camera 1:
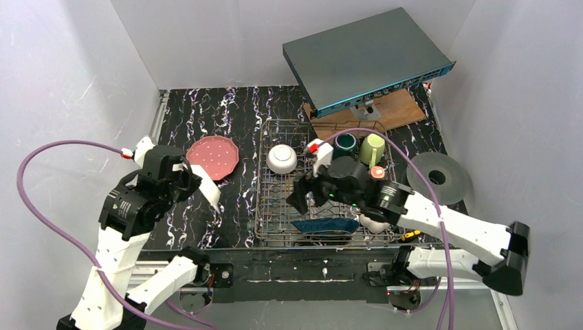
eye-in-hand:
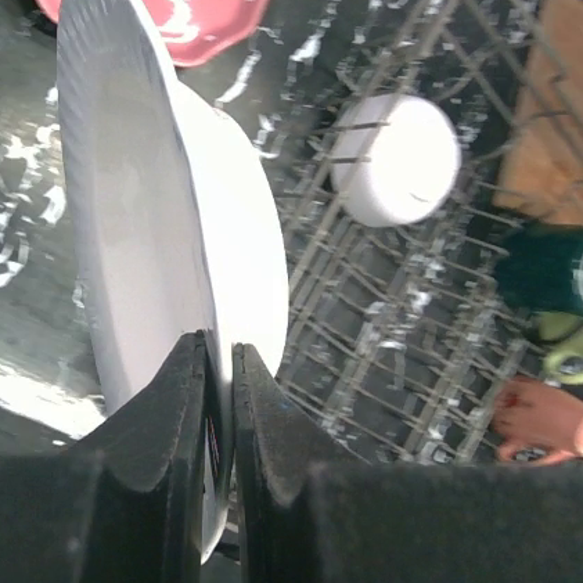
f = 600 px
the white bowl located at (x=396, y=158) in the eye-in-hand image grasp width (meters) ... 0.103
